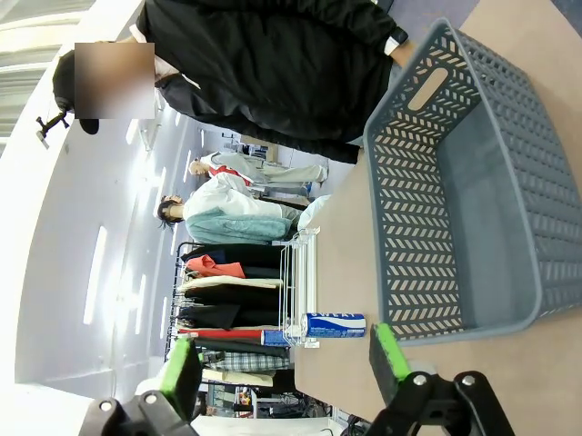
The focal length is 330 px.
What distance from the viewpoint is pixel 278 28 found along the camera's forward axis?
2.240 feet

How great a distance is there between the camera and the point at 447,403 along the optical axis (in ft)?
0.278

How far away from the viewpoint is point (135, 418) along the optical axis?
0.085 metres

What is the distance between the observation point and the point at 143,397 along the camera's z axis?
9.2 cm

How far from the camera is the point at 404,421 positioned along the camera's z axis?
0.083 metres

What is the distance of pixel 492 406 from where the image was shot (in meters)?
0.075
